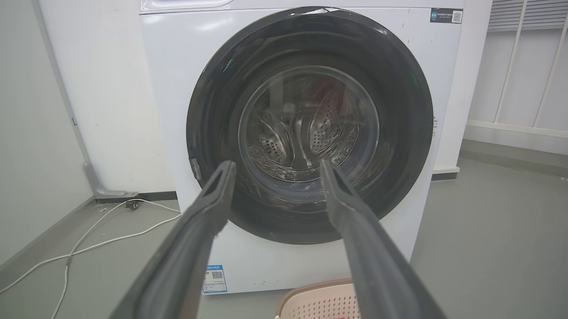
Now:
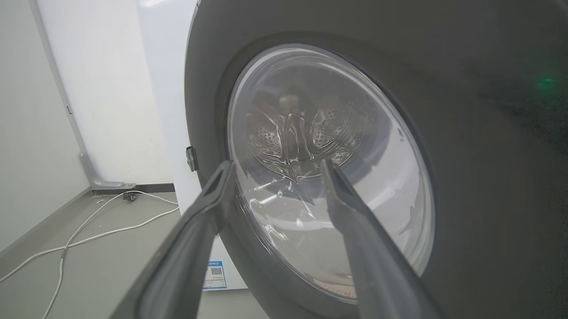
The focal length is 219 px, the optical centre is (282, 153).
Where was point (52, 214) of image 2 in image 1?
[57, 223]
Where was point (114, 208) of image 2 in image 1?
[117, 216]
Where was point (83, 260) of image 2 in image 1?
[87, 268]
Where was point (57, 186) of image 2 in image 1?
[62, 195]
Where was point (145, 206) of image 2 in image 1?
[147, 214]
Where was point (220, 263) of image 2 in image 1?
[220, 267]
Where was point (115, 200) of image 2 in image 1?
[118, 209]
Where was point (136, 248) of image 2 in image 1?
[139, 255]
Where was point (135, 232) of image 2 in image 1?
[138, 239]
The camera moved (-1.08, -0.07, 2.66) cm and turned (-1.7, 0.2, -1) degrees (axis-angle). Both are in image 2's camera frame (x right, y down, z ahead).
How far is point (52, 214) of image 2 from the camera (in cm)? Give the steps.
Same point in image 1: (57, 223)
Lens distortion: too large to triangulate
Estimated depth ≈ 87.2 cm
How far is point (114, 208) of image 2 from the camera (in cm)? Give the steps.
Same point in image 1: (117, 216)
Lens distortion: small
With the camera's turn undone = (117, 216) rotated by (1.7, -0.2, 1) degrees = (116, 206)
Disparity in x = 116 − 114 = 2 px, too small to triangulate
Estimated depth ≈ 103.0 cm
